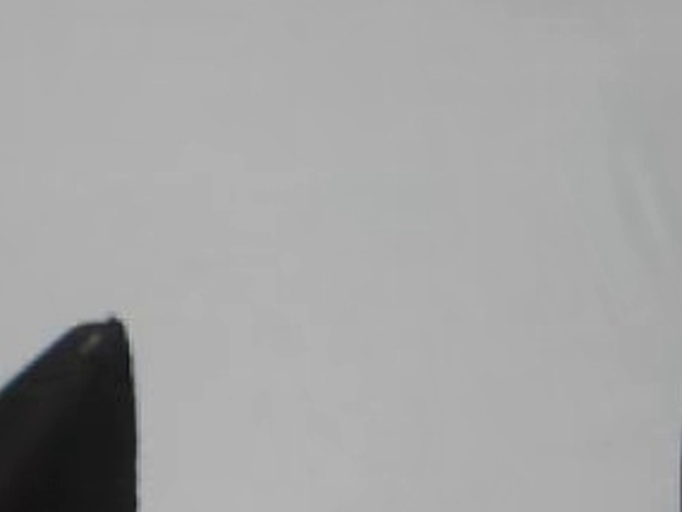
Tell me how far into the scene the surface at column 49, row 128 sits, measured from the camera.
About 19.0 inches.
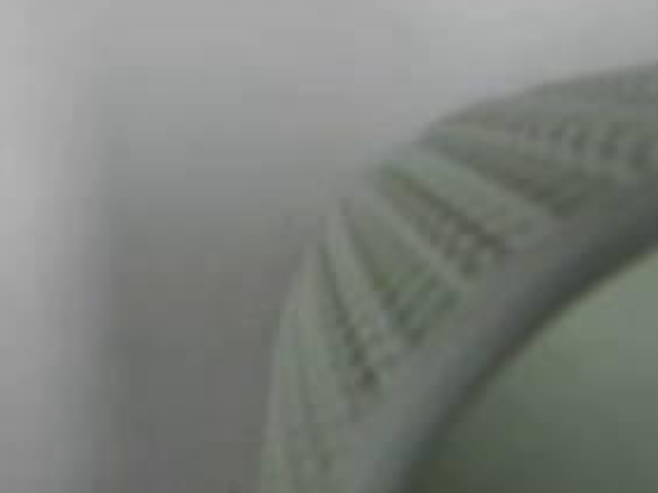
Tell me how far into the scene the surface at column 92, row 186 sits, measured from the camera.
About 7.2 inches.
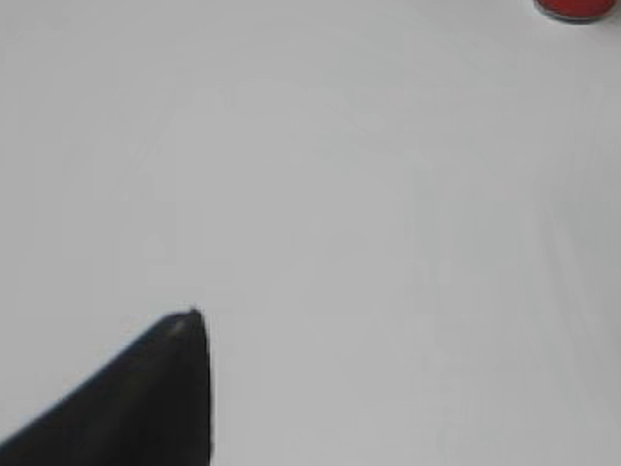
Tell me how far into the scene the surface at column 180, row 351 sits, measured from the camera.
About 4.3 inches.
